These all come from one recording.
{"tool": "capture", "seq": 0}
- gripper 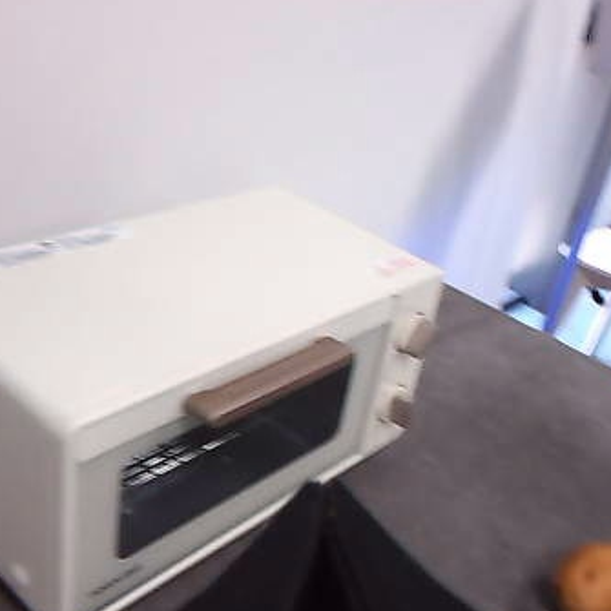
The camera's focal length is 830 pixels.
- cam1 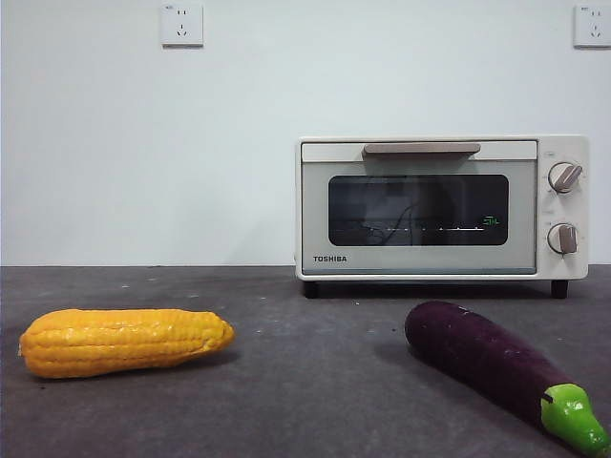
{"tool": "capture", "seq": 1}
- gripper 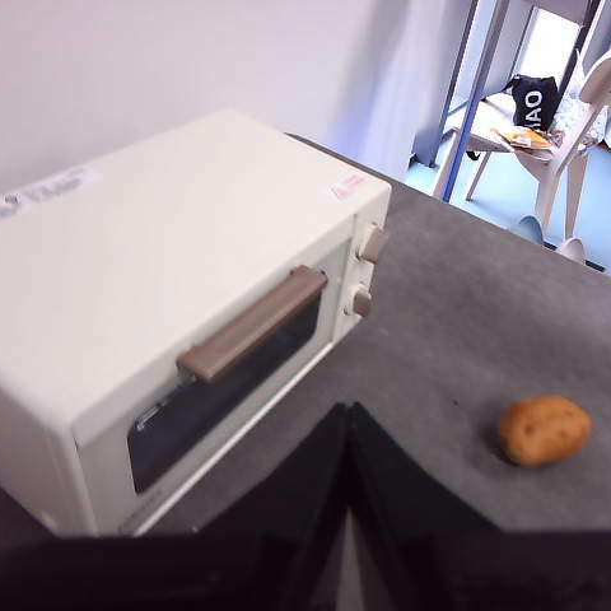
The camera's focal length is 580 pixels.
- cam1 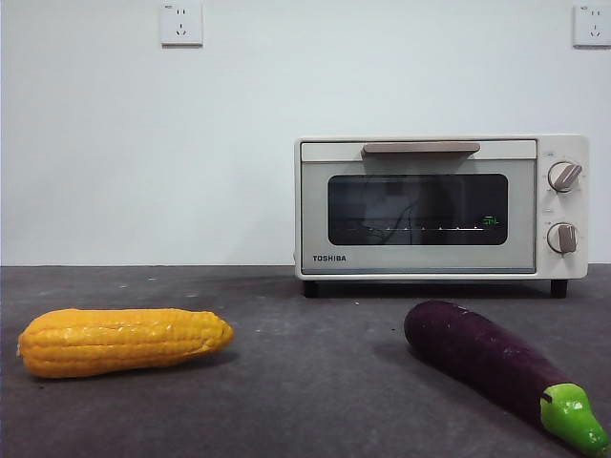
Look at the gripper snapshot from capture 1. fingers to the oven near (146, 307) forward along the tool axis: 24.6 cm
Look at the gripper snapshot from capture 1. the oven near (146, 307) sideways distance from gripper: 13.1 cm to the left
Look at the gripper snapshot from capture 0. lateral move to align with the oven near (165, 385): 9.5 cm to the left
